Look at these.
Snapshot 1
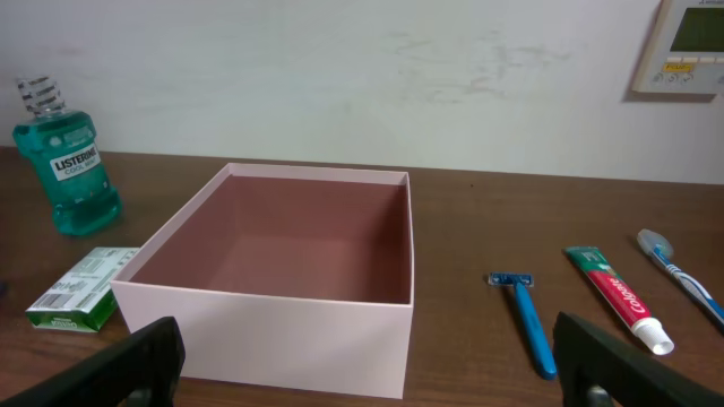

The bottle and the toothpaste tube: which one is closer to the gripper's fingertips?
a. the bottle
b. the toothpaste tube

b.

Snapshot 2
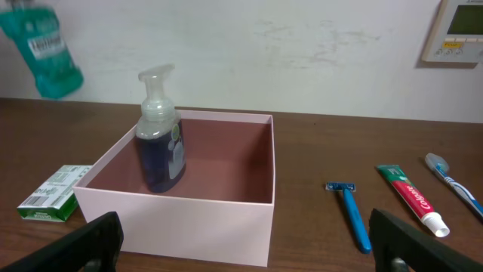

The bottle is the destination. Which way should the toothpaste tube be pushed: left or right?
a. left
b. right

a.

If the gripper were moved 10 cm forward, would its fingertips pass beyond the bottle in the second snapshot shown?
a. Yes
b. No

b.

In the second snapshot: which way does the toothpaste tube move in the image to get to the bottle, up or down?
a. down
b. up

b.

